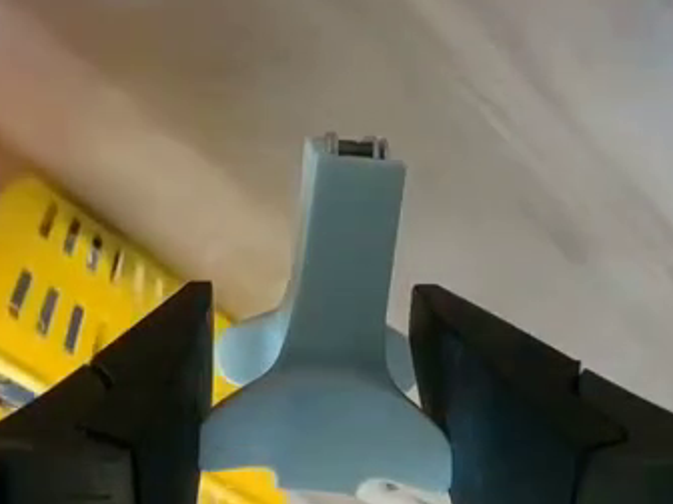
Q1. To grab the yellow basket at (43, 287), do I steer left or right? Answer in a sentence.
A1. Relative to the gripper, the yellow basket at (43, 287) is on the left.

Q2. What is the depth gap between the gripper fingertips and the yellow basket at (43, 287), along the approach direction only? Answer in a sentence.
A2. Ignoring sideways offset, the yellow basket at (43, 287) is ahead of the fingertips along the gripper's axis by 3.0 centimeters.

